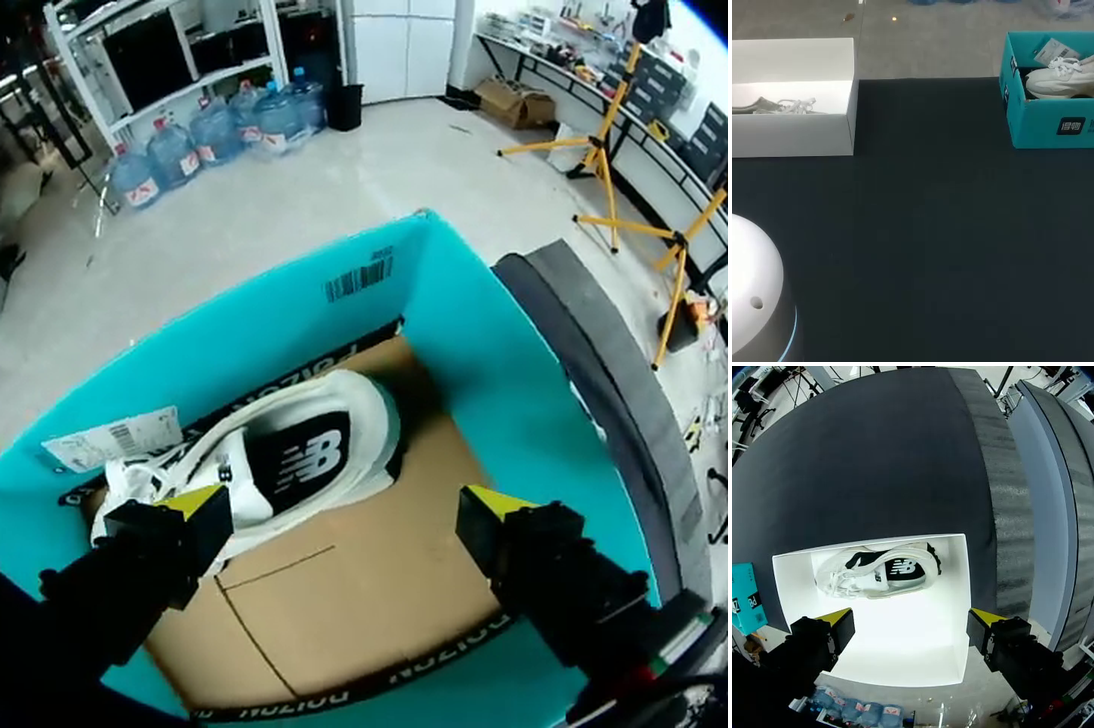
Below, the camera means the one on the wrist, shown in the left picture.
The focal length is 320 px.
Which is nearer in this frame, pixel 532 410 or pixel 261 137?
pixel 532 410

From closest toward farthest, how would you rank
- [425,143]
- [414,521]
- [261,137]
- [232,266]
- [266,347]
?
[266,347], [414,521], [232,266], [261,137], [425,143]

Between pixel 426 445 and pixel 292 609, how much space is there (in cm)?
18.5

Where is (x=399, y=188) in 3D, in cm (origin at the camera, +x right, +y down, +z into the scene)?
(19.3, -90.3, 146.2)

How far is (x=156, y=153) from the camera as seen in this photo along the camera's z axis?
1.275 m

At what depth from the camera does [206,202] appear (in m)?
1.474

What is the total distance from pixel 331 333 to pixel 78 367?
1698 mm

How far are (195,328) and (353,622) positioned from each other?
0.254 metres

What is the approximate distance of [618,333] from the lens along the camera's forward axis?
12.05 inches

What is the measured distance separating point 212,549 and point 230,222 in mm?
1650

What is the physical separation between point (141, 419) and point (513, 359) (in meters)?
0.231

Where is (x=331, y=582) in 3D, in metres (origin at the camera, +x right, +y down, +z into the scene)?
(-0.024, 0.179, 0.217)

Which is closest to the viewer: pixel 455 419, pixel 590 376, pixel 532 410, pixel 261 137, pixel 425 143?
pixel 532 410

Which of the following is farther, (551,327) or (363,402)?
(551,327)

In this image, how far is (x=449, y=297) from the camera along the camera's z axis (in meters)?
0.184

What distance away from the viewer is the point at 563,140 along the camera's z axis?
131.3 centimetres

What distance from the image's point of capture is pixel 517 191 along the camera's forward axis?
1.490 meters

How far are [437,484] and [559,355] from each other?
0.189 m

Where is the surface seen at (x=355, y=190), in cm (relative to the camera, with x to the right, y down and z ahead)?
(-3.2, -88.6, 145.4)

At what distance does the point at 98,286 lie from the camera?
4.290ft

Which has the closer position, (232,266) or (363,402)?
(363,402)

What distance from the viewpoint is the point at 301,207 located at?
1414mm

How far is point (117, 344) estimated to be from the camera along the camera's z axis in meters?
1.174
